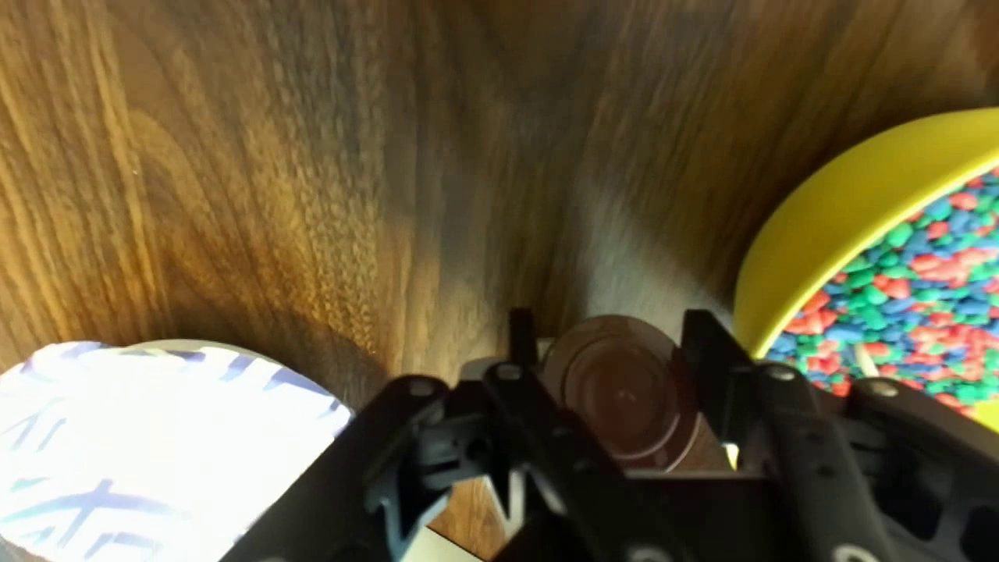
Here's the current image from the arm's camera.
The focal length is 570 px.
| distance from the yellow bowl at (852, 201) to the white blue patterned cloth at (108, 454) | 28.2 cm. |
